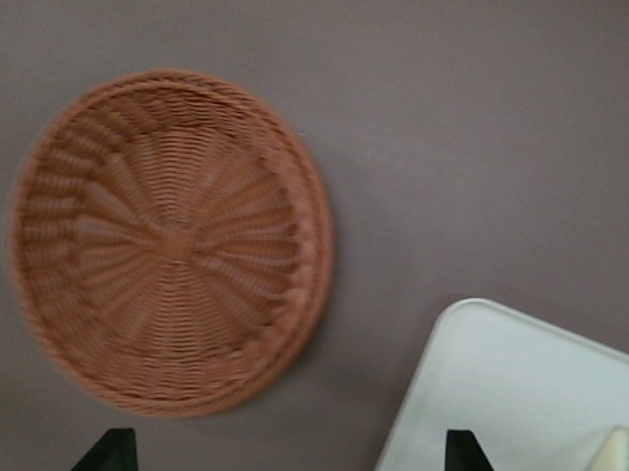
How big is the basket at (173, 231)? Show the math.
Physical size ≈ 29.1 cm
Edges: (172, 70), (172, 416)
Size in pixels = 416 - 70 = 346 px
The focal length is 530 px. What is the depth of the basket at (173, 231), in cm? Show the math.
Depth = focal length · physical size / size in pixels = 530 · 29.1 / 346 = 44.6 cm
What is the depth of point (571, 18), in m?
0.444
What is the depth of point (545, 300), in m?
0.454
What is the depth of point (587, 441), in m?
0.451
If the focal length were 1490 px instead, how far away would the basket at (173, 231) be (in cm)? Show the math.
Depth = focal length · physical size / size in pixels = 1490 · 29.1 / 346 = 125.3 cm
